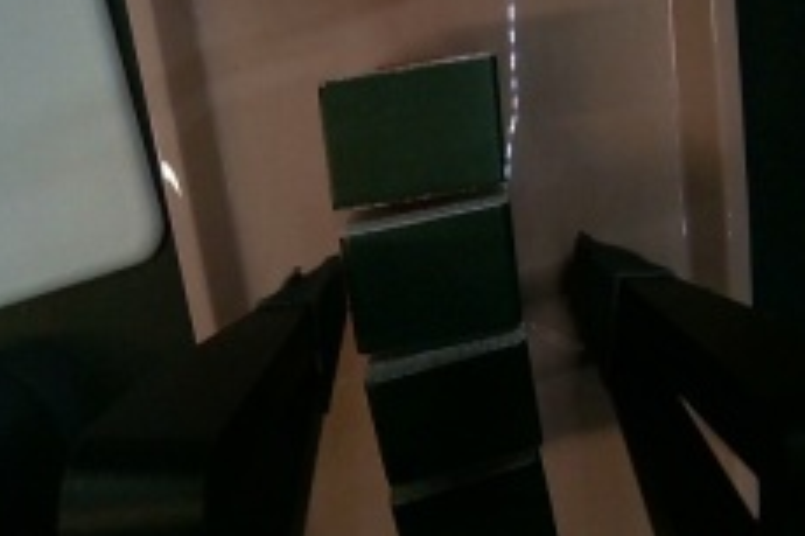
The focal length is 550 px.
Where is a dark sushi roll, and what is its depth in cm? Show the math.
Location: (432, 289)
Endpoints: (352, 294), (514, 263)
Apparent span = sqrt((514 - 352)**2 + (294 - 263)**2) = 165 px
Real span ~ 3.7 cm
Distance from the camera = focal length * real span / apparent span = 550 * 3.7 / 165 = 12.3 cm
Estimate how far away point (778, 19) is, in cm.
15.5
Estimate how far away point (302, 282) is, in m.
0.12
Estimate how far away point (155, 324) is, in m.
0.16
